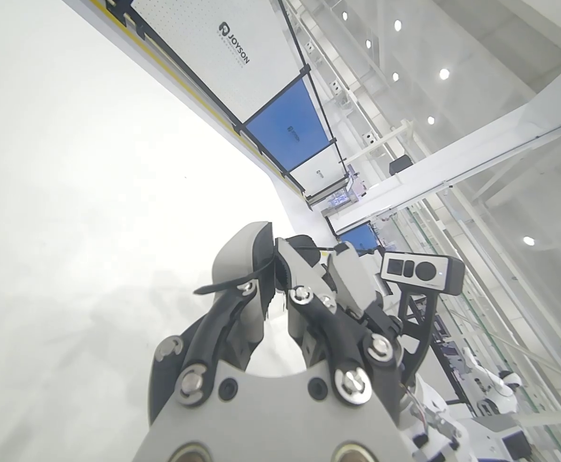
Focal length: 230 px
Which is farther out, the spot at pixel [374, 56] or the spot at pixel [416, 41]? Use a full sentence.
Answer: Between the spot at pixel [374, 56] and the spot at pixel [416, 41], the greater distance from the camera belongs to the spot at pixel [374, 56].
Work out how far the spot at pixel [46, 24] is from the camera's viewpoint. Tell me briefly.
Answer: The spot at pixel [46, 24] sits 0.22 m from the camera.
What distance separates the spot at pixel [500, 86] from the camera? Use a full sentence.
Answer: The z-distance from the camera to the spot at pixel [500, 86] is 2.68 m.
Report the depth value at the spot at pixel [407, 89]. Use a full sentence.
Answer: The spot at pixel [407, 89] lies at roughly 4.09 m from the camera.
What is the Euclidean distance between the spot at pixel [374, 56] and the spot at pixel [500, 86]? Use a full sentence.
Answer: The distance of the spot at pixel [374, 56] from the spot at pixel [500, 86] is about 2.60 m.
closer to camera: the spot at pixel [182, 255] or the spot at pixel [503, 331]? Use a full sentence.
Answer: For the spot at pixel [182, 255] versus the spot at pixel [503, 331], closer to the camera is the spot at pixel [182, 255].
